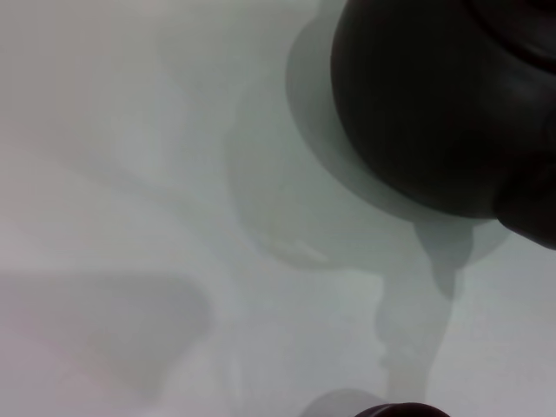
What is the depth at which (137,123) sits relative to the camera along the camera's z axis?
0.23m

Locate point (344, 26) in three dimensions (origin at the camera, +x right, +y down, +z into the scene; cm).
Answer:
(3.0, -7.6, 22.0)

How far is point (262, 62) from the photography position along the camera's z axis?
0.864 ft

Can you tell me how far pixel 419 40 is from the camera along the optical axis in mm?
195

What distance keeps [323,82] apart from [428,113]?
8.1 cm

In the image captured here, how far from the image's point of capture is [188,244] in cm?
21.5

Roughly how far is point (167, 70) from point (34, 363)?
0.14 meters

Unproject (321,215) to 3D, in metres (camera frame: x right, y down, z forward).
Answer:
(0.022, 0.002, 0.234)

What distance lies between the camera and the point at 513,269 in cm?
24.4

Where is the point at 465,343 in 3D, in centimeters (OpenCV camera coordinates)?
(8.1, 5.6, 22.3)

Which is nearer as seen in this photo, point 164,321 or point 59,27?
point 164,321

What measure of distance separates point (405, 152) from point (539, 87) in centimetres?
5.1

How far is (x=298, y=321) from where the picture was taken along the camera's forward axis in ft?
0.69

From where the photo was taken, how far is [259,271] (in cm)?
21.7

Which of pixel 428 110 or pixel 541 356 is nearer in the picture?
pixel 428 110

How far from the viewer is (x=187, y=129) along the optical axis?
0.24 meters

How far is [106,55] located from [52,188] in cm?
7.2

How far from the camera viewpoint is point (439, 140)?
0.20m

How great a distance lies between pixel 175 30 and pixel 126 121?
5.8 centimetres

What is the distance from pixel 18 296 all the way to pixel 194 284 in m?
0.06

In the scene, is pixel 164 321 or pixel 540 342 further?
pixel 540 342
